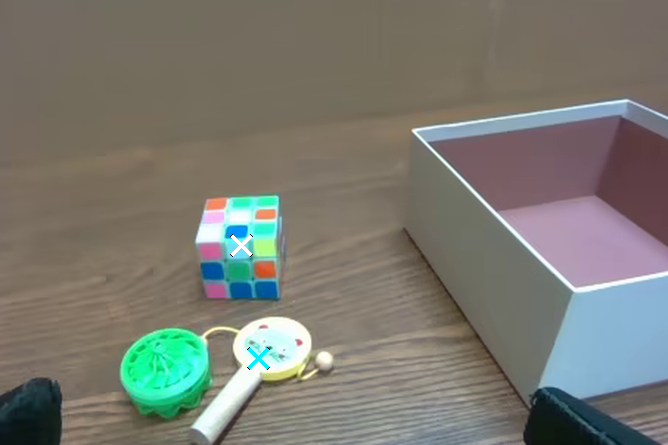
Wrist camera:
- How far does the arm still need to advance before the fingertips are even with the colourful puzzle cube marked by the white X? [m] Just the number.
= 0.220
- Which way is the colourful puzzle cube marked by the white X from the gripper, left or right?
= left
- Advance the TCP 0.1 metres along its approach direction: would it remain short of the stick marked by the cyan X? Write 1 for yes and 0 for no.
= 1
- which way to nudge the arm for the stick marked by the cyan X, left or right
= left
